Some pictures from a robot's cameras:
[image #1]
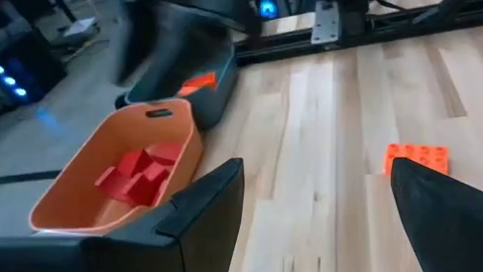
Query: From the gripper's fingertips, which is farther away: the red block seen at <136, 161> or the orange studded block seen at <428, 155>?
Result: The red block
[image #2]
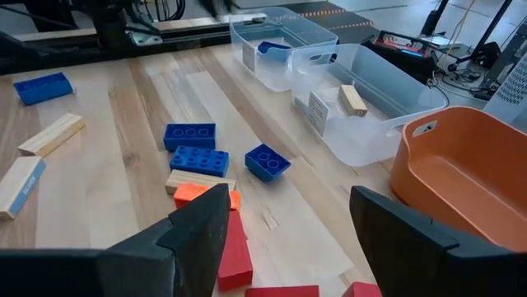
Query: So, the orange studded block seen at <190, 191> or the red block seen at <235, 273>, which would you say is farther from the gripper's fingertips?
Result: The orange studded block
